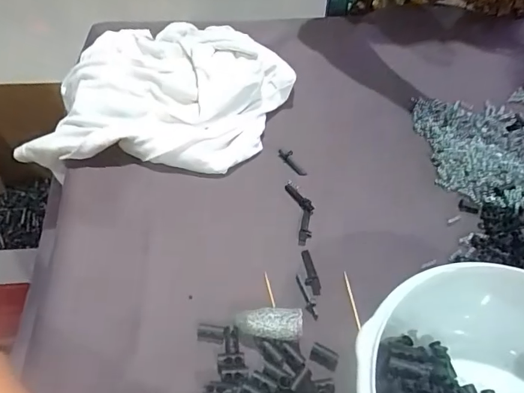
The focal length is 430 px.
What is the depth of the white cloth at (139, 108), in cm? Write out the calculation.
Endpoints: (13, 150), (262, 134)
Actual size ≈ 25.0 cm
Size in pixels = √((262 − 13)² + (150 − 134)²) = 250 px
Depth = focal length × actual size ÷ size in pixels = 430 × 25.0 ÷ 250 = 43.0 cm
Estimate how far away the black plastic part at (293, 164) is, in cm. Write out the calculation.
Endpoints: (281, 149), (305, 175)
Actual size ≈ 3.4 cm
Size in pixels = √((305 − 281)² + (175 − 149)²) = 35 px
Depth = focal length × actual size ÷ size in pixels = 430 × 3.4 ÷ 35 = 41.8 cm
